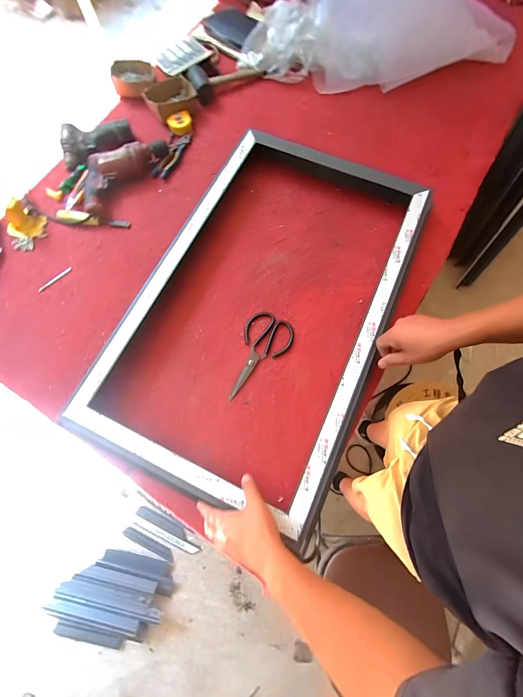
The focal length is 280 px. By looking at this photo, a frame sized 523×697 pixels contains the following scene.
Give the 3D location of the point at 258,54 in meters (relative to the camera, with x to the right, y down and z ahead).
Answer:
(-0.010, -1.053, 0.989)

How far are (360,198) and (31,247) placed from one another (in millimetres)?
911

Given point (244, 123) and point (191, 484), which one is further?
point (244, 123)

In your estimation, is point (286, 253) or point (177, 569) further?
point (177, 569)

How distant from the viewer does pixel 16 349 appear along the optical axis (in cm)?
65.6

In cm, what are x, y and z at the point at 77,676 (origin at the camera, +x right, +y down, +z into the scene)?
(-73.9, 132.0, 111.1)

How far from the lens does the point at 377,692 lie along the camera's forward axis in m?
0.266

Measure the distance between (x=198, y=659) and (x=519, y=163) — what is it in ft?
8.122

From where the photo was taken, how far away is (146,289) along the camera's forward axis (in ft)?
2.101

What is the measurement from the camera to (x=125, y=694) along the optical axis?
107.9cm

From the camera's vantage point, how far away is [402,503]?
53.5 cm

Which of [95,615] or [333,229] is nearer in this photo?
[333,229]

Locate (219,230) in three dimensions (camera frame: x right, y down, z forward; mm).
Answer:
(-109, -305, 717)

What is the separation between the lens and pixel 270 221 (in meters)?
0.769

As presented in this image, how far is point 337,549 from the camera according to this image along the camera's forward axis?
0.889 metres

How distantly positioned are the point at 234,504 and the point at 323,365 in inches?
13.30

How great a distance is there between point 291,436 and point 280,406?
0.069 m

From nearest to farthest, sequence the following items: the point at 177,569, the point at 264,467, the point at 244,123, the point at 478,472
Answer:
the point at 478,472, the point at 264,467, the point at 244,123, the point at 177,569

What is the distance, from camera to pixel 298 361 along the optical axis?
0.644 metres

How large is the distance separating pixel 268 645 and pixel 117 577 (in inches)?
26.70

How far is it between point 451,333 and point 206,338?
1.627 ft

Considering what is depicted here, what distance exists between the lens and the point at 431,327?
48.6 centimetres

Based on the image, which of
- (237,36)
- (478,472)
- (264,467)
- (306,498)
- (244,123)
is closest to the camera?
(478,472)
